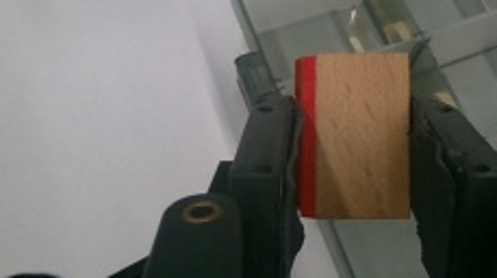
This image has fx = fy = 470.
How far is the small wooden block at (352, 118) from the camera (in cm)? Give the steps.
True span: about 3.0 cm
Opposite edges: (352, 55), (352, 218)
Span in pixels = 218 - 55 = 163 px
Depth = focal length * true span / span in pixels = 470 * 3.0 / 163 = 8.7 cm
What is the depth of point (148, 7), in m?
0.234
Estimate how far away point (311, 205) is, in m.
0.088
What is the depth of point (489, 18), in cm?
19.9
